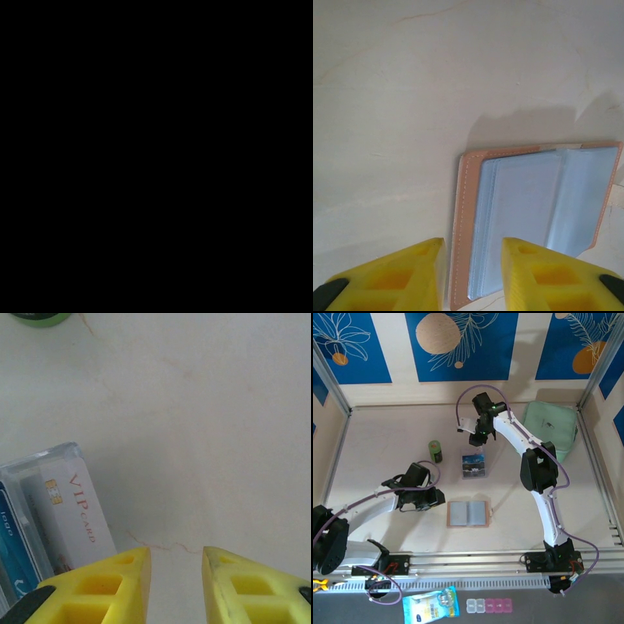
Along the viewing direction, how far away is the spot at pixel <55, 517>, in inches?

4.8

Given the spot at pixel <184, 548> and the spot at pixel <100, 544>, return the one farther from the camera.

spot at pixel <184, 548>

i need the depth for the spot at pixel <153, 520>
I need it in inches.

6.8

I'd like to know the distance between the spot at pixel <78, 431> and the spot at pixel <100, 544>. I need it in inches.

3.3

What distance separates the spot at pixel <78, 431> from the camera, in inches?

6.6

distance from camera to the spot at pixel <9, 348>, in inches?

6.4

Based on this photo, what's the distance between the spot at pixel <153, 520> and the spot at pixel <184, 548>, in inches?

1.2

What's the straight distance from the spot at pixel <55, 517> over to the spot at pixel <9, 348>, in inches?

4.4

